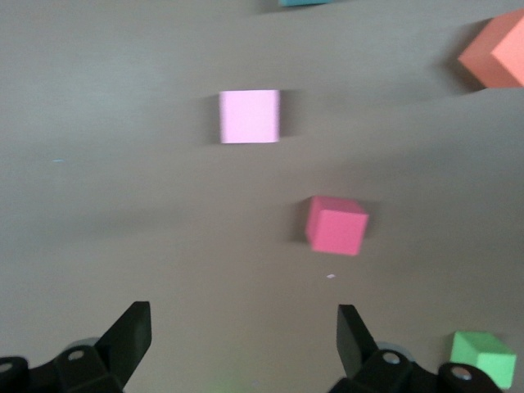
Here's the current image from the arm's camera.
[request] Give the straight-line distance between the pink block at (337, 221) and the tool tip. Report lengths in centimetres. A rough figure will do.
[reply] about 27 centimetres
